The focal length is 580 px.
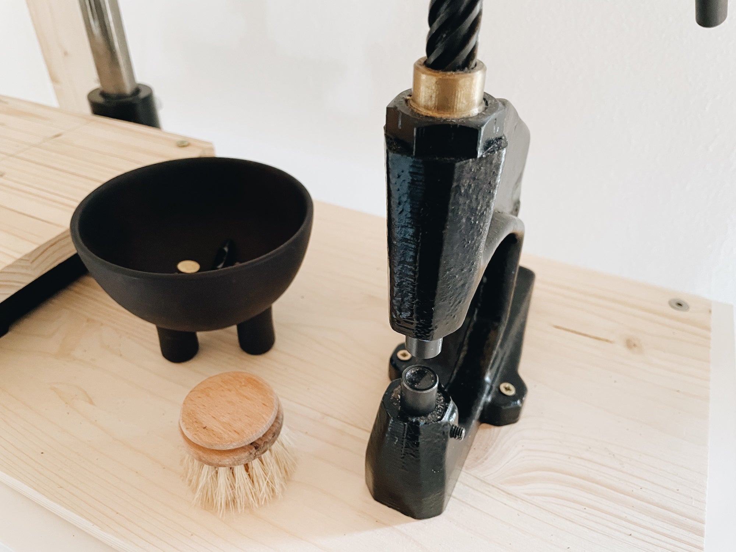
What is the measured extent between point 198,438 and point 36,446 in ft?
0.47

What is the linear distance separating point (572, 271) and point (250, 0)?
1.59 feet

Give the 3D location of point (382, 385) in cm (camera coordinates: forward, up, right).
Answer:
(45, -8, 1)

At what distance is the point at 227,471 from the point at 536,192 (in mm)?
504

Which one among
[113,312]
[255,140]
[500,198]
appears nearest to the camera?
[500,198]

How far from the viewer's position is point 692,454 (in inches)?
15.7

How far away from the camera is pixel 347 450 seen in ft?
1.31

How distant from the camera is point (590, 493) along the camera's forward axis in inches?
14.7

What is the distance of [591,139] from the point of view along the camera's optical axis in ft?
2.09

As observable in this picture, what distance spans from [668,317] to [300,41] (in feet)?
1.66

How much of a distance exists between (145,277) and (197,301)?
0.11 ft

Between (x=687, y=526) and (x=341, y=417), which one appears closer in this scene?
(x=687, y=526)

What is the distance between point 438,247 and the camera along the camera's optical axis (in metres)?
0.25

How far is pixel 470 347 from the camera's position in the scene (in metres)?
0.42

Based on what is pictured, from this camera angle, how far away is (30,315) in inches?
19.7

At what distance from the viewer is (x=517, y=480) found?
0.38 meters

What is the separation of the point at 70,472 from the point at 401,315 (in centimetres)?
26

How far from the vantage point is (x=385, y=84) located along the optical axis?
0.69 m

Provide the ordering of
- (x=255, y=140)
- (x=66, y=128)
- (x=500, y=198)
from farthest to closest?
(x=255, y=140) → (x=66, y=128) → (x=500, y=198)

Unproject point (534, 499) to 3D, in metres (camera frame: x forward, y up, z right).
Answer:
(0.37, -0.14, 0.11)

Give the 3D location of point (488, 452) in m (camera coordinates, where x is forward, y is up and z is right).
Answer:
(0.40, -0.12, 0.08)

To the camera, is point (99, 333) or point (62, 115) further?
point (62, 115)

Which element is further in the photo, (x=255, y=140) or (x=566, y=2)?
(x=255, y=140)
